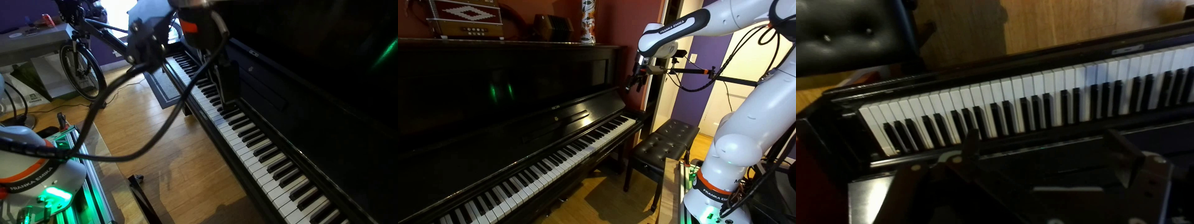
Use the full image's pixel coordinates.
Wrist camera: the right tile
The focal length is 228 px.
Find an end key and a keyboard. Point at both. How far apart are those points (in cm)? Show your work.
End key: at (875, 127), depth ≈ 54.4 cm
Keyboard: at (1030, 93), depth ≈ 52.1 cm
Gap across the image ≈ 37.4 cm
Depth gap = 54.4 - 52.1 = 2.3 cm
Total distance = √(gap across the image² + depth gap²) = √(37.4² + 2.3²) = 37.5 cm
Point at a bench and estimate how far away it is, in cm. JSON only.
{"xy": [848, 34], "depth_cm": 69.4}
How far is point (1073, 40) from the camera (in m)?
1.237
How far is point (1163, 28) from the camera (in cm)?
53.1
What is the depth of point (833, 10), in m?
0.659
